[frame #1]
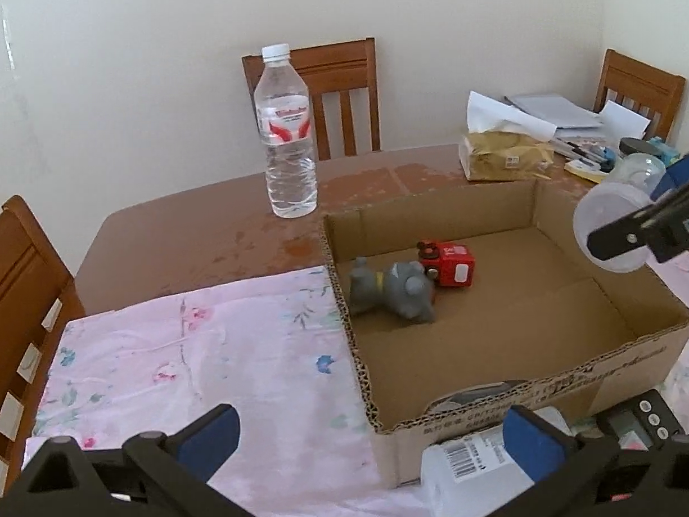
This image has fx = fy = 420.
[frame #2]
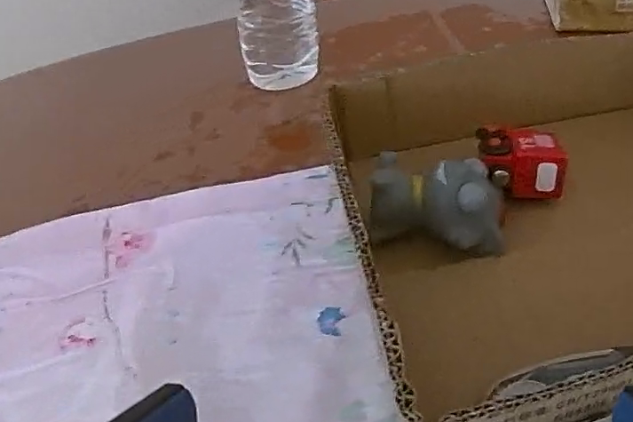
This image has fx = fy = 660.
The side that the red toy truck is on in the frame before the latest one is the right.
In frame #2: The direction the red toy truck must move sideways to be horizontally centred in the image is left.
